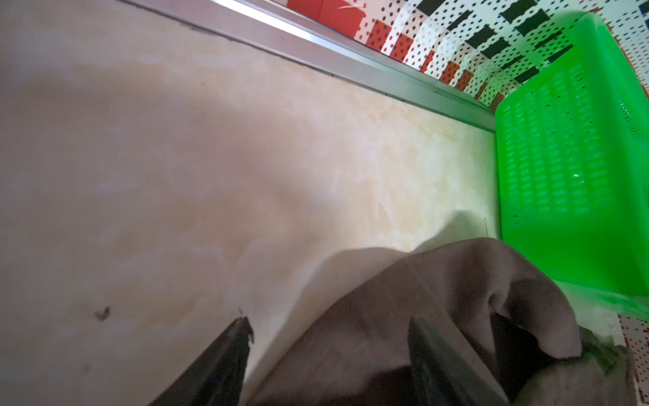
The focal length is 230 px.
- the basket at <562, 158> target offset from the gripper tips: Right: 20.3 centimeters, up: 3.0 centimeters, forward: 12.9 centimeters.
